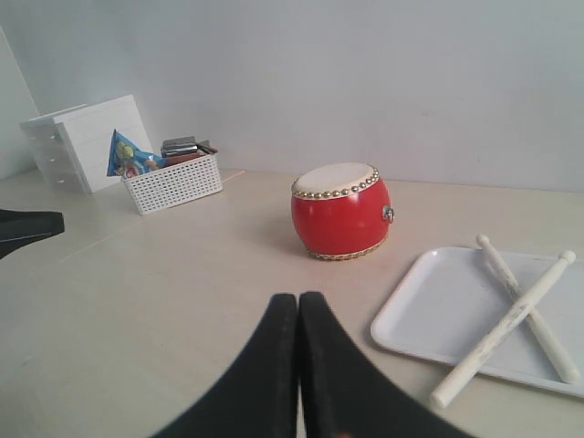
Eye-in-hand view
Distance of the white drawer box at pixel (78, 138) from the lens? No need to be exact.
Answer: around 1.30m
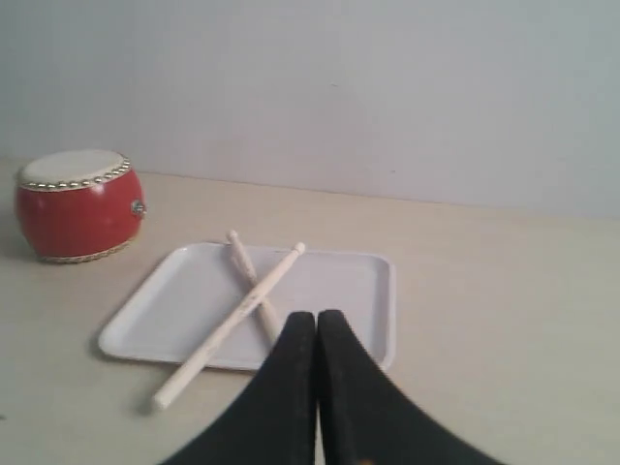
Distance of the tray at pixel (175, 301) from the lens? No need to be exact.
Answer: around 0.48m
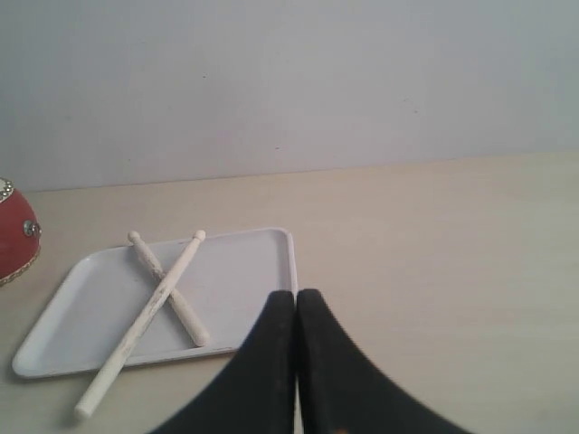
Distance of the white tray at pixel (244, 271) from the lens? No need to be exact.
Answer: around 0.49m
